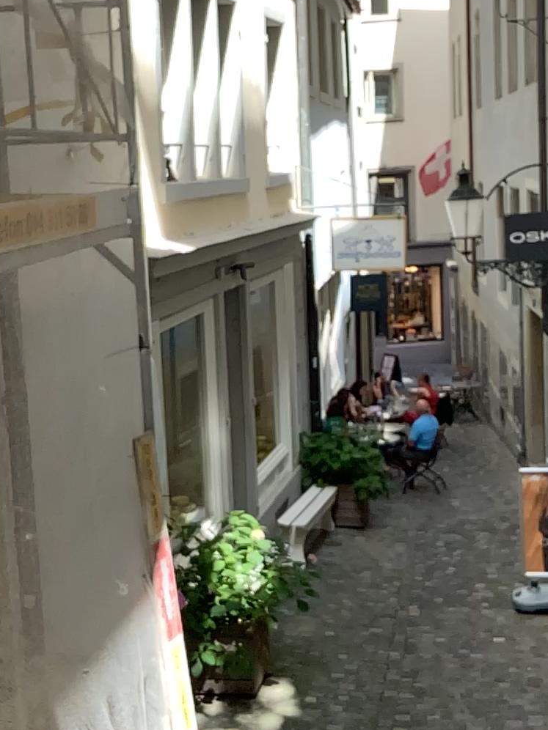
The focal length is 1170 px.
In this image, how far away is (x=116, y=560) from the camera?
4137 mm

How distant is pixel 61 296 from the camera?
3.90 m

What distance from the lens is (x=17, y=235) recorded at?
11.7 ft

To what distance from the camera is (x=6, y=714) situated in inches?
140

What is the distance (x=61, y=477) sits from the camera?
3.86m

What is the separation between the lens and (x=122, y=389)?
426cm

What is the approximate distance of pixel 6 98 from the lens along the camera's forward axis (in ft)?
11.3

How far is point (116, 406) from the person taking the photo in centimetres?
420
